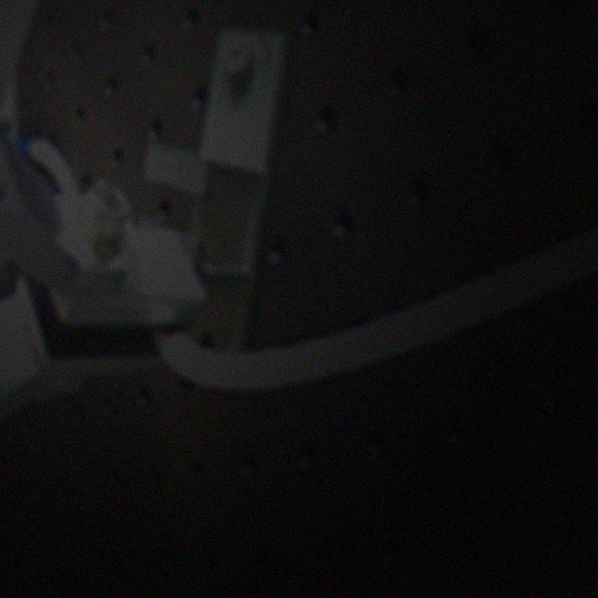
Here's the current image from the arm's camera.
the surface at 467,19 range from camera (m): 0.146
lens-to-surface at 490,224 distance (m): 0.145
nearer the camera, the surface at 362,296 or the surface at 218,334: surface at 362,296
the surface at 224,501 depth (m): 0.201
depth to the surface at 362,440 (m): 0.168
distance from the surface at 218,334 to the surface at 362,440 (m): 0.058
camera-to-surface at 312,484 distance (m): 0.178
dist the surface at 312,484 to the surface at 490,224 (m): 0.081
